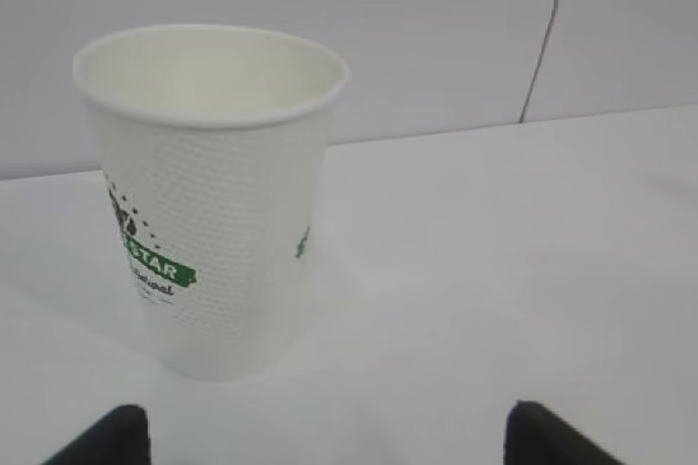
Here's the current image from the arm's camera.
Cutting away the image from the bottom up, is the paper cup gone before the green strip? Answer in JSON. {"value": "no"}
Starting from the middle of the photo, should the arm slide left or right to avoid the paper cup? Answer in JSON. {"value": "right"}
Imagine arms parked at each side of the frame. Which arm, left or right, would need to stretch more to reach the paper cup? Answer in JSON. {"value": "right"}
Which has less clearance from the photo's bottom edge, the paper cup or the green strip? Answer in JSON. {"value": "the green strip"}
